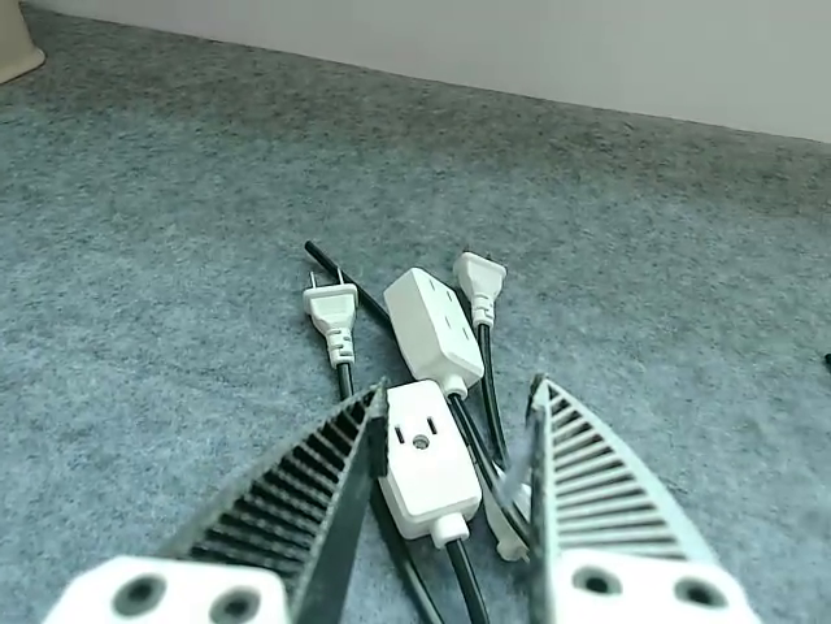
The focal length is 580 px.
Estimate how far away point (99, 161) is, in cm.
31.0
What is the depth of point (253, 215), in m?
0.292
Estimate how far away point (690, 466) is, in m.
0.215
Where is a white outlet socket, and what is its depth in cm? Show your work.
Position in the image: (423, 458)
Edge pixels: (392, 389), (442, 516)
Size in pixels = sqrt((442 - 392)^2 + (516 - 389)^2) = 136 px
Real size ≈ 4.5 cm
Distance = focal length * real size / size in pixels = 580 * 4.5 / 136 = 19.2 cm
